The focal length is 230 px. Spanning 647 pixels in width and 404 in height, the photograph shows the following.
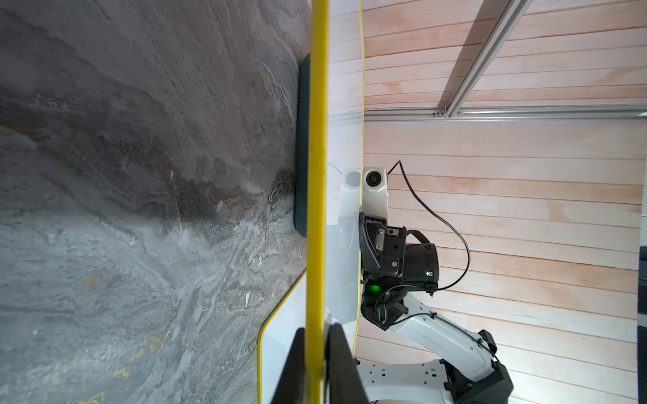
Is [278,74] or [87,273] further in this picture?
[278,74]

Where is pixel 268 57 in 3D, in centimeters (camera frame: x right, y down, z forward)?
(-6.6, -18.6, 30.1)

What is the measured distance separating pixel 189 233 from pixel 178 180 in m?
0.04

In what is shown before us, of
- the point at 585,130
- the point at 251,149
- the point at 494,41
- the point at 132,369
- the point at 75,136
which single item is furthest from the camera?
the point at 585,130

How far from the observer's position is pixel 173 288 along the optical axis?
18.7cm

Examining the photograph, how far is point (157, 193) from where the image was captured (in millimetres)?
168

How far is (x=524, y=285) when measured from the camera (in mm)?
730

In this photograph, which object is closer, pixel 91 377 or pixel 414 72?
pixel 91 377

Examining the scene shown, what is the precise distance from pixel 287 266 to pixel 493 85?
0.75 meters

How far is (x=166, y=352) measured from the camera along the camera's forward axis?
7.32 inches

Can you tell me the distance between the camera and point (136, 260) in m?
0.16

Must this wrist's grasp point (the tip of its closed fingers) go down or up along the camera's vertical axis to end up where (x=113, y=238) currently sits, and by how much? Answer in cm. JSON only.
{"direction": "up", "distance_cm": 3.2}

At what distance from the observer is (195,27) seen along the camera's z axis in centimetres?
18.9

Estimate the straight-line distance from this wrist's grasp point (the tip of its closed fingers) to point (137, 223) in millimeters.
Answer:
143

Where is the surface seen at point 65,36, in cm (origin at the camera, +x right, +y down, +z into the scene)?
(-12.8, -8.1, 11.4)

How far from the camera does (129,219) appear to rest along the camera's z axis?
15.0 cm

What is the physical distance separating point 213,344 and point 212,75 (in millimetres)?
253

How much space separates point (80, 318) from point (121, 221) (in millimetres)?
55

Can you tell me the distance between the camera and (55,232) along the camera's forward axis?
0.12 m

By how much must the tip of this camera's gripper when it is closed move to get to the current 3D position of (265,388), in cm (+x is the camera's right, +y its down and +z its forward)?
(-8.4, 22.5, 27.2)

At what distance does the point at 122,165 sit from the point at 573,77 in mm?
954

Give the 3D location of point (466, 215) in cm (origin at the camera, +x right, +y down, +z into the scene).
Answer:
(51.7, 3.0, 78.9)

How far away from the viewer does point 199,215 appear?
208mm

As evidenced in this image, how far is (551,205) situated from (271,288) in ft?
2.96

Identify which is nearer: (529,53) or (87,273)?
(87,273)

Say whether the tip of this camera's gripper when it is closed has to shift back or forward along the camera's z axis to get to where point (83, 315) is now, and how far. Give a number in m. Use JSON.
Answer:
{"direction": "forward", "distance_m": 0.035}

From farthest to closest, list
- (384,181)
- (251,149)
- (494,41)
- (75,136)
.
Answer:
(494,41)
(384,181)
(251,149)
(75,136)
